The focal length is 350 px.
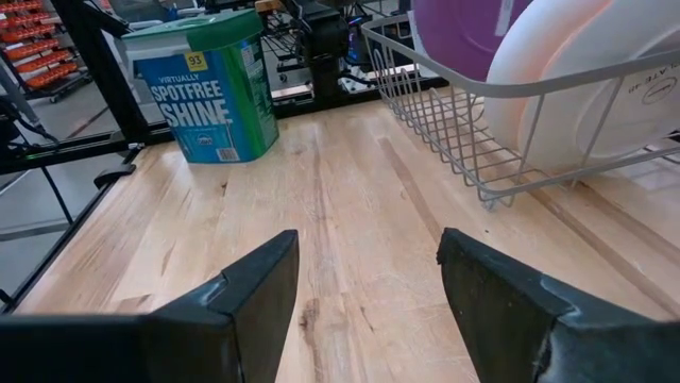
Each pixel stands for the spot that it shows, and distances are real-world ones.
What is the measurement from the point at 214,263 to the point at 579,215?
35.3 centimetres

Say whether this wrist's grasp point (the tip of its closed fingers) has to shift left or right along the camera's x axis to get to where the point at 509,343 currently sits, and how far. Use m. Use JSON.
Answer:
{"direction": "right", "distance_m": 0.025}

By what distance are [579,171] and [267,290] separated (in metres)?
0.33

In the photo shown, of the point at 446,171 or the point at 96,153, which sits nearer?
the point at 446,171

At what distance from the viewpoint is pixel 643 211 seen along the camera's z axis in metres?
0.31

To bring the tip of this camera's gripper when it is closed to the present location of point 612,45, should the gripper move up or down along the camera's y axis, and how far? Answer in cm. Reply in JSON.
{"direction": "up", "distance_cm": 12.0}

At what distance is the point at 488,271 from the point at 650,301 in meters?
0.25

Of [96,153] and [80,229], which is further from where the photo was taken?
[96,153]

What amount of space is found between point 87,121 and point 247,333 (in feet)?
12.73

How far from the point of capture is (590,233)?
0.976 feet

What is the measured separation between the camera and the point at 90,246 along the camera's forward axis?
0.40m

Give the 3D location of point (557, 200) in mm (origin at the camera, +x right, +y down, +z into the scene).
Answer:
(216, 7, 340)

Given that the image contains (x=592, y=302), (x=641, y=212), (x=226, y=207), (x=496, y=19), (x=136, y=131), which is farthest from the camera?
(x=136, y=131)

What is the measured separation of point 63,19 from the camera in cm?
51.4

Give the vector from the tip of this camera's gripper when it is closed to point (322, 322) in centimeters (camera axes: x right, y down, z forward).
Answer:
(-2.4, 8.1, 15.6)

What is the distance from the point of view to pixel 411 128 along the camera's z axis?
0.53 metres

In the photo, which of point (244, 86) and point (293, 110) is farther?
point (293, 110)

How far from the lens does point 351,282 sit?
29.4 cm

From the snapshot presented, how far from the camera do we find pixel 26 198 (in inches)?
98.60

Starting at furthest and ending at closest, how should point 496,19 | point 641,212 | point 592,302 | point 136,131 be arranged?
1. point 136,131
2. point 496,19
3. point 641,212
4. point 592,302

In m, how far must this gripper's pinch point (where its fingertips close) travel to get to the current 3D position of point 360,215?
0.26

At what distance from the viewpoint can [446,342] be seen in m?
0.24

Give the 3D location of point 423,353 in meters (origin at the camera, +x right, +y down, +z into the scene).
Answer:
(0.057, 0.109, 0.233)

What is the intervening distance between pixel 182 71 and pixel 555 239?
464 millimetres

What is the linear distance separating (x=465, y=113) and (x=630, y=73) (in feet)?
0.99

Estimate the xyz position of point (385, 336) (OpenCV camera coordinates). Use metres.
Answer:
(0.033, 0.103, 0.247)

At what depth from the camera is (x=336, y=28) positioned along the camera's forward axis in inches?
22.74
